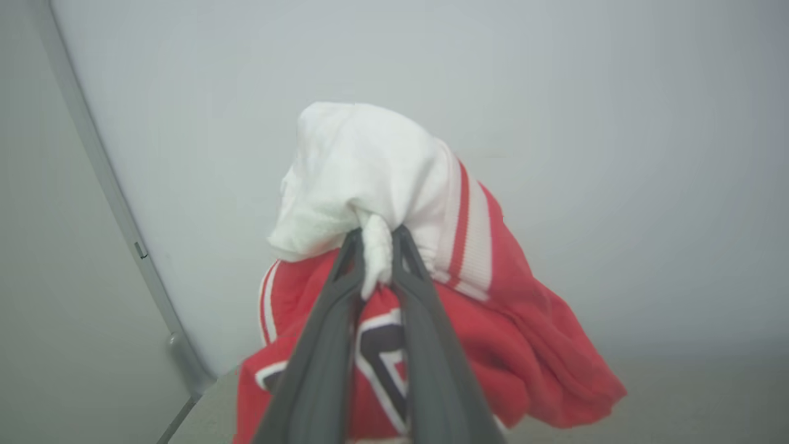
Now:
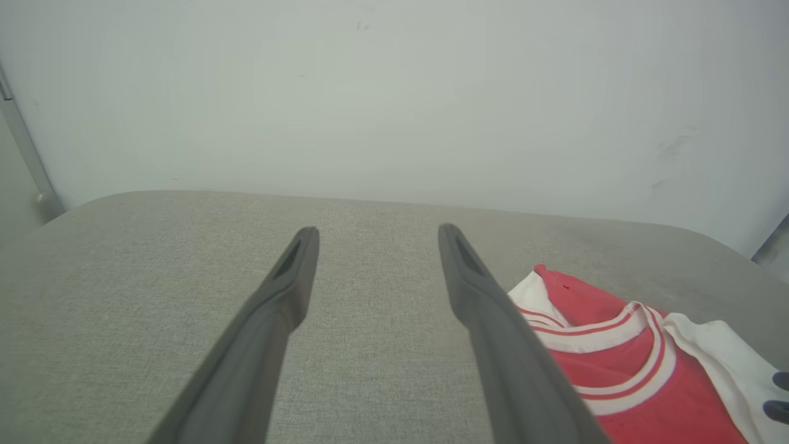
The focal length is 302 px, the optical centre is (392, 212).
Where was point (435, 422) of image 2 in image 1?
out of view
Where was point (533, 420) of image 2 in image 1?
on the gripper
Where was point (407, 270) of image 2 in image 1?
out of view
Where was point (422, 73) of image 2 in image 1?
[583, 198]
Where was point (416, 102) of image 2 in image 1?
[574, 229]
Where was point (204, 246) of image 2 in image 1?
out of view
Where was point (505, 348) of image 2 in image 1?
on the gripper
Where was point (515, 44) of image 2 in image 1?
[710, 154]
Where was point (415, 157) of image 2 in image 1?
[572, 288]
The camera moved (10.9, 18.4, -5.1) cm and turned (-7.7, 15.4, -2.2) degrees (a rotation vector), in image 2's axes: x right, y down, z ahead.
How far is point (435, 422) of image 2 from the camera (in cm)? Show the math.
Same point in image 1: out of view, so can't triangulate
Depth by eye ≈ 20.3 cm
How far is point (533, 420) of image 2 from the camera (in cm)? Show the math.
Same point in image 1: it moves with the camera, so can't triangulate
Depth by eye ≈ 5.1 cm
